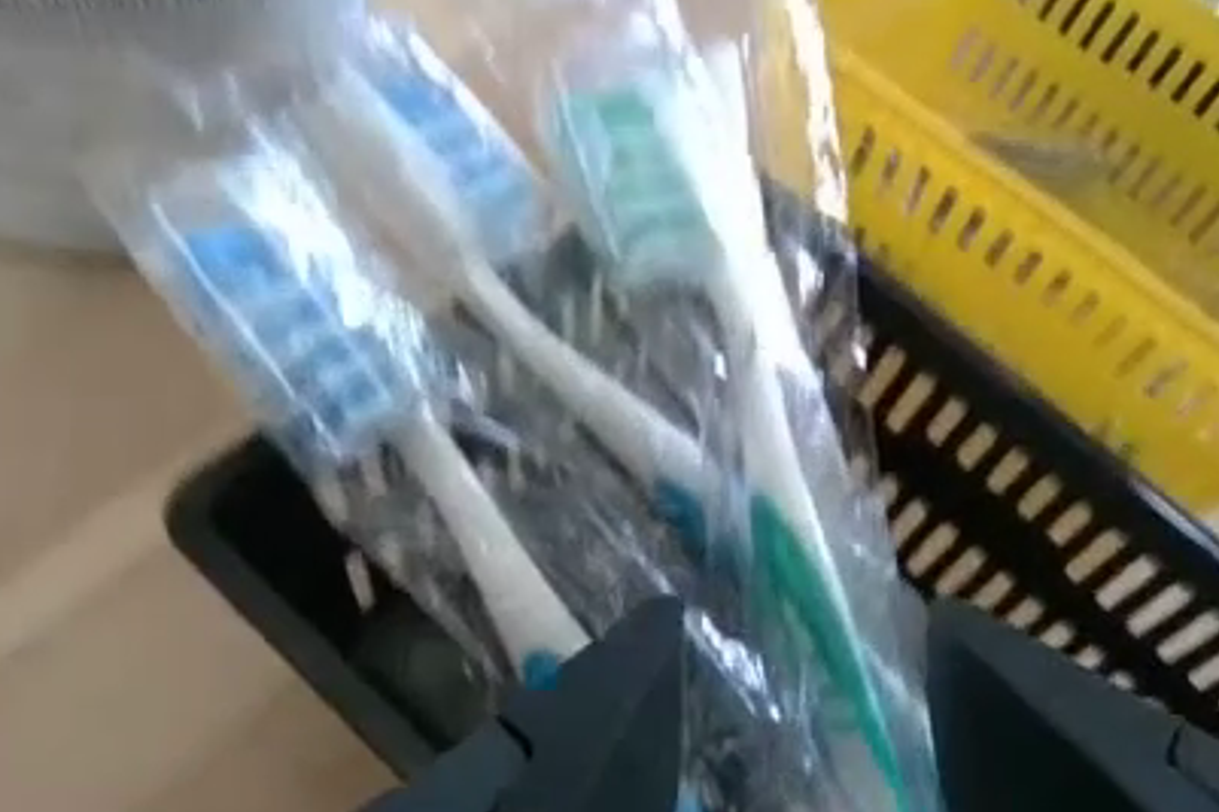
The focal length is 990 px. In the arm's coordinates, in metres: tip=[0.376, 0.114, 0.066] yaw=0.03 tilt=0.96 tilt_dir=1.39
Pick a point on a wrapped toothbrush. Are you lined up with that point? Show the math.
Wrapped toothbrush: at (718, 460)
Spot straight below the gripper: (731, 718)
Gap right in the picture ≈ -0.006 m
Gap up in the picture ≈ 0.032 m
Picture right, in the arm's axes = (cos(yaw), sin(yaw)) = (cos(0.03), sin(0.03)) = (1.000, 0.030)
Picture up, in the arm's axes = (-sin(yaw), cos(yaw)) = (-0.030, 1.000)
Move = gap right × picture right + gap up × picture up = -0.006 × (1.000, 0.030) + 0.032 × (-0.030, 1.000) = (-0.007, 0.032) m
New position = tip + move = (0.376, 0.114) + (-0.007, 0.032) = (0.369, 0.146) m
Distance to move = √((-0.007)² + 0.032²) = 0.033 m
Lined up (within 0.02 m)? 0.033 ≥ 0.02, so no
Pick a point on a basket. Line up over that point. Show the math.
Basket: at (1159, 643)
Spot straight below the gripper: (731, 718)
Gap right in the picture ≈ 0.081 m
Gap up in the picture ≈ 0.024 m
Picture right, in the arm's axes = (cos(yaw), sin(yaw)) = (cos(0.03), sin(0.03)) = (1.000, 0.030)
Picture up, in the arm's axes = (-sin(yaw), cos(yaw)) = (-0.030, 1.000)
Move = gap right × picture right + gap up × picture up = 0.081 × (1.000, 0.030) + 0.024 × (-0.030, 1.000) = (0.080, 0.026) m
New position = tip + move = (0.376, 0.114) + (0.080, 0.026) = (0.456, 0.140) m
Distance to move = √(0.080² + 0.026²) = 0.084 m
Lined up before moving (within 0.02 m)? 0.084 ≥ 0.02, so no
